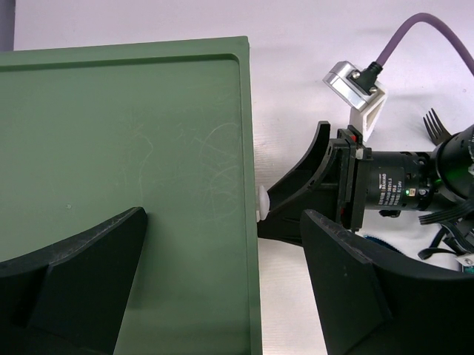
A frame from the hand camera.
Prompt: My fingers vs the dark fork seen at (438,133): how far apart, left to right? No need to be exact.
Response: 0.27 metres right

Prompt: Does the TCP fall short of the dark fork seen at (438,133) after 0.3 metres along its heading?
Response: no

